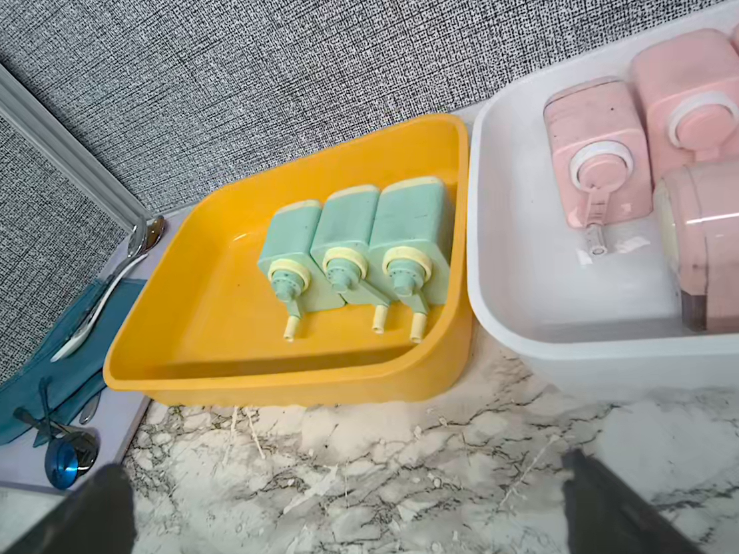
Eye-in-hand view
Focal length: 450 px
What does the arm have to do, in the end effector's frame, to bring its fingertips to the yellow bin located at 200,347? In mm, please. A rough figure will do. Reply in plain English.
The gripper should go 166 millimetres left, 237 millimetres down and 331 millimetres forward.
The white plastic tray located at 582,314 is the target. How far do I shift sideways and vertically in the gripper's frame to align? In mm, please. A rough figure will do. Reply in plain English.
Go 158 millimetres right and 90 millimetres down.
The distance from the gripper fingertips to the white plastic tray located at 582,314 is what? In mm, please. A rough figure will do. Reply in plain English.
262 millimetres away.
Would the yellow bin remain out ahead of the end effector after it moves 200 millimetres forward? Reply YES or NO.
YES
